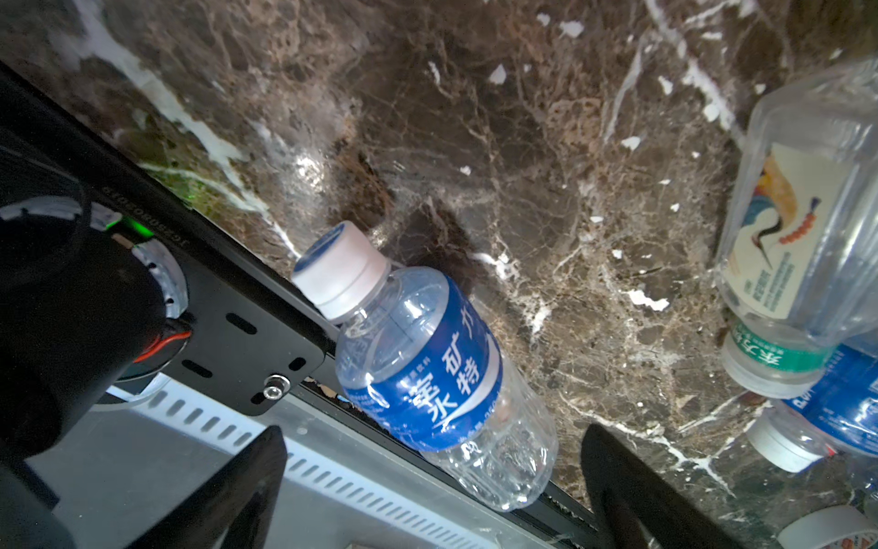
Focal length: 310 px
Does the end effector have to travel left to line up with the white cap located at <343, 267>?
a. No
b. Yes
b
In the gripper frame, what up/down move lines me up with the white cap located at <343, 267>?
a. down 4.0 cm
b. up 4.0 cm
b
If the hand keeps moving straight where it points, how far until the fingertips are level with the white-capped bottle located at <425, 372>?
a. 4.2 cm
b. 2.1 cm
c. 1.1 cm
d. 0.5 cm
b
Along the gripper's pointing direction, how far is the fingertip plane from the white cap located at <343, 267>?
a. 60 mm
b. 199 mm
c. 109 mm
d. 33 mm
d
